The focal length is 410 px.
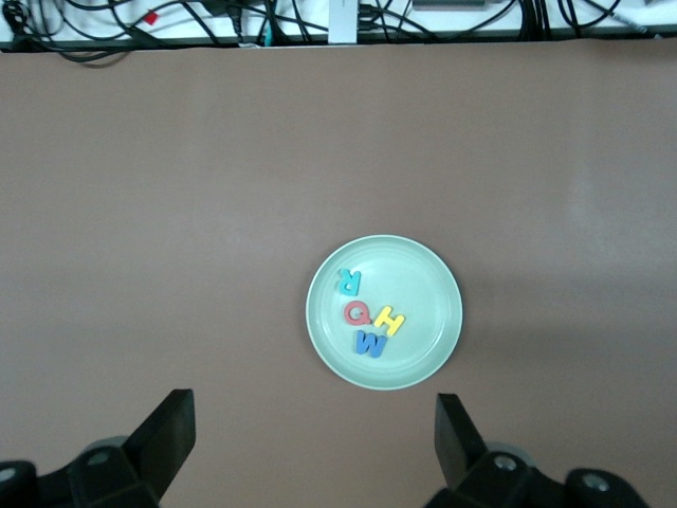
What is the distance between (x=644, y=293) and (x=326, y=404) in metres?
0.438

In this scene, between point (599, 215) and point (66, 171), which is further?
point (66, 171)

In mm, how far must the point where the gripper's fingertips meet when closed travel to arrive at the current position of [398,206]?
415

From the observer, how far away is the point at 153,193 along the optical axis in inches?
22.82

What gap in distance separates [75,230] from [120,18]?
1.024ft

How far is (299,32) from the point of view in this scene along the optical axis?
564 mm

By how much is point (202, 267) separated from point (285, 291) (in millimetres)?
122

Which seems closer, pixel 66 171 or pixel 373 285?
pixel 373 285

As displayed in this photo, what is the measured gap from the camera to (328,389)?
21.89 inches

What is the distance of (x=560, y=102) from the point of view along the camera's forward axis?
1.739 ft

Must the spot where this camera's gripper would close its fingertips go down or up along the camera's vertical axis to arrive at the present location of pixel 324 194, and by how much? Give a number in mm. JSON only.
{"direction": "up", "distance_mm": 150}

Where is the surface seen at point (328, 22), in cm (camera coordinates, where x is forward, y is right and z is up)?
(55.6, -1.8, 32.2)

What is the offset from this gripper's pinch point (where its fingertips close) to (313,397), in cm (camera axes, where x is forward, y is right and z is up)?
(39.4, -2.8, -12.7)

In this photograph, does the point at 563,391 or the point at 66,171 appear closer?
the point at 563,391

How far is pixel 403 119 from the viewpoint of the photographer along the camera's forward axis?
0.548 metres

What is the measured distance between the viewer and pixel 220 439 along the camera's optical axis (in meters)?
0.569

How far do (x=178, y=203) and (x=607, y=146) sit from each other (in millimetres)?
580

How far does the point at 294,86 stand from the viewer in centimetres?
56.2

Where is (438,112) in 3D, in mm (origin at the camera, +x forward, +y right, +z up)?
(544, 129, 194)

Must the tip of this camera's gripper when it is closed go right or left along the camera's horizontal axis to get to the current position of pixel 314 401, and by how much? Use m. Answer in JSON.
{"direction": "left", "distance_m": 0.027}

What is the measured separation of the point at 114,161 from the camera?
23.04 inches

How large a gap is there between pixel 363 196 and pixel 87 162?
40.3cm

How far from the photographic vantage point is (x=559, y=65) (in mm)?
531

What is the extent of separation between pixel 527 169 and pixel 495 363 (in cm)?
25.7

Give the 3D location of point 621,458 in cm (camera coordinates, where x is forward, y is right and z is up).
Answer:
(52.2, 35.9, -25.7)
